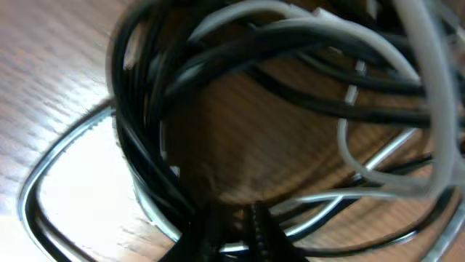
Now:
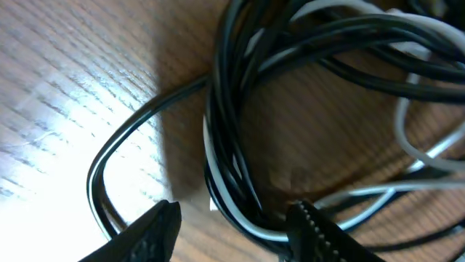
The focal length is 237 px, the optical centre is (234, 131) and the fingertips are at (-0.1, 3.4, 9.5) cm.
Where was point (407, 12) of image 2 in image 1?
[336, 13]
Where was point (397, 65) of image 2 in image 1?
[327, 75]
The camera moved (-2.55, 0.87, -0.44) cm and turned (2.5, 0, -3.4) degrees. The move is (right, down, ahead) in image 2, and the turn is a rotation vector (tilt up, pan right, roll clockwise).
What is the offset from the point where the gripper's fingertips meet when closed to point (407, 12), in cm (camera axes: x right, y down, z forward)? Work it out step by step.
In image 1: (336, 13)
Lens distortion: small
Without the rotation = (336, 13) rotated by (-2.5, 0, 3.4) degrees = (340, 32)
Shift in x = 340 − 407 = -67 px
Pixels from centre = 340 − 234 = 106 px
Depth = (focal length × move right − pixels from centre × move ahead) / shift = (237 × (-2.55) − 106 × (-0.44)) / (-67) = (-604.35 − (-46.64)) / (-67) = -557.71 / (-67) = 8.3 cm
Right of the camera = (x − centre x) × depth / focal length = (407 − 234) × 8.3 / 237 = 6.1 cm
Down from the camera = (y − centre y) × depth / focal length = (12 − 131) × 8.3 / 237 = -4.2 cm
From the fingertips = (right, down, depth) − fingertips = (6.1, -4.2, 8.3) − (-0.1, 3.4, 9.5) = (6.2, -7.6, -1.2) cm
Would closing now pinch that exact spot? no
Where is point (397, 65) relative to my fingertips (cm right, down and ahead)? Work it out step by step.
In image 1: (327, 75)
Lens distortion: small
Without the rotation = (327, 75) rotated by (-2.5, 0, 3.4) degrees = (329, 91)
Shift in x = 329 − 397 = -68 px
Pixels from centre = 329 − 234 = 95 px
Depth = (focal length × move right − pixels from centre × move ahead) / shift = (237 × (-2.55) − 95 × (-0.44)) / (-68) = (-604.35 − (-41.8)) / (-68) = -562.55 / (-68) = 8.3 cm
Right of the camera = (x − centre x) × depth / focal length = (397 − 234) × 8.3 / 237 = 5.7 cm
Down from the camera = (y − centre y) × depth / focal length = (65 − 131) × 8.3 / 237 = -2.3 cm
From the fingertips = (right, down, depth) − fingertips = (5.7, -2.3, 8.3) − (-0.1, 3.4, 9.5) = (5.8, -5.7, -1.2) cm
Would closing now pinch that exact spot? no
